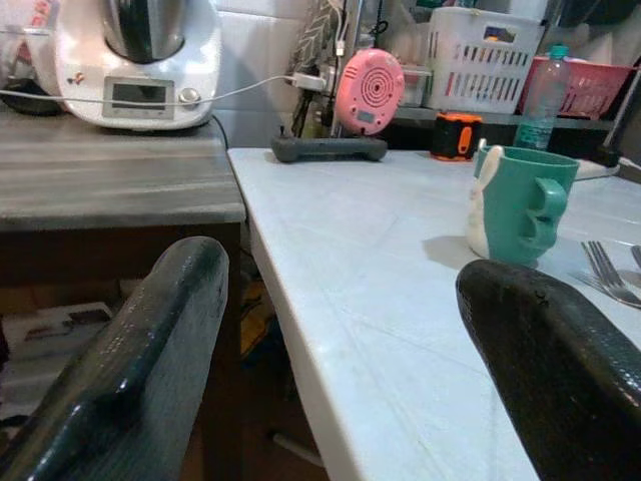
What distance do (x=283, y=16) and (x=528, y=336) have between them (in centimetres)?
115.2

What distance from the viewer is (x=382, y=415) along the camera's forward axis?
20.1 centimetres

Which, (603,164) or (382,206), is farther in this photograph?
(603,164)

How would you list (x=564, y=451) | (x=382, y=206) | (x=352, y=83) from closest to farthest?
(x=564, y=451)
(x=382, y=206)
(x=352, y=83)

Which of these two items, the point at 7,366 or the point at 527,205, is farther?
the point at 7,366

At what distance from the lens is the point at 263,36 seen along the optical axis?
1.056m

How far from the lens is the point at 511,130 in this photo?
92.7 centimetres

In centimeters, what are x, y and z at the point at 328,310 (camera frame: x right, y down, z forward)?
(0.2, 5.0, 28.6)

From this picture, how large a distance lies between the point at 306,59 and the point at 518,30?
1.452 feet

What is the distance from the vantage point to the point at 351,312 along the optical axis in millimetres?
285

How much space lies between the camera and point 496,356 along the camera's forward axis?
0.087m

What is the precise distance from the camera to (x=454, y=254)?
38.8 centimetres

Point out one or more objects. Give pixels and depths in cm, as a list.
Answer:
- green mug (517, 206): 33.3 cm
- fork (610, 276): 35.1 cm

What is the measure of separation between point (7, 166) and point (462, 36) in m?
0.803

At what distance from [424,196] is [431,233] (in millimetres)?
139

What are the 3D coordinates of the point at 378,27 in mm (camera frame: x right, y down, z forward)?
(117, -470, 899)

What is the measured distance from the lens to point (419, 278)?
1.111ft

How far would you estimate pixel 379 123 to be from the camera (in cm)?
78.5
